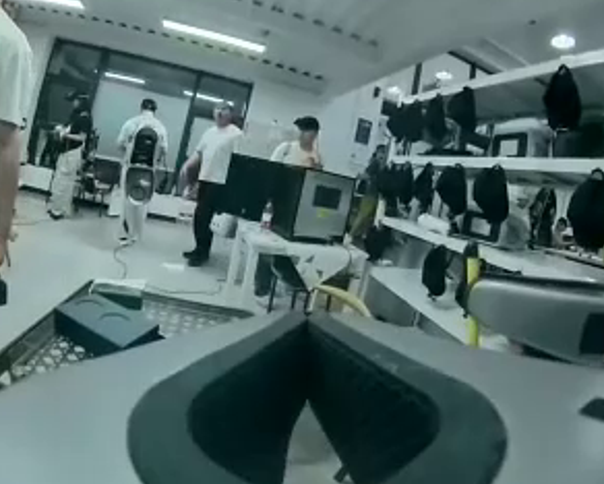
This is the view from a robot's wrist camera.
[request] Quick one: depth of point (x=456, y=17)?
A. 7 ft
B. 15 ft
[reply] A.
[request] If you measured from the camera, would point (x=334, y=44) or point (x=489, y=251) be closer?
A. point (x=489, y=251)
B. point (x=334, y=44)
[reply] A.
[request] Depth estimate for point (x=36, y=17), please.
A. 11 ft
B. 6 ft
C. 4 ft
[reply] A.
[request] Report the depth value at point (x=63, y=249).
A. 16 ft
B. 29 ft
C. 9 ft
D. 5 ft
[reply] C.
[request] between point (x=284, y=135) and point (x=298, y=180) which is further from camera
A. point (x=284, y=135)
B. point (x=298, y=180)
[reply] A.
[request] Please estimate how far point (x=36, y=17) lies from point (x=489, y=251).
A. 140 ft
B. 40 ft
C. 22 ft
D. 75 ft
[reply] C.
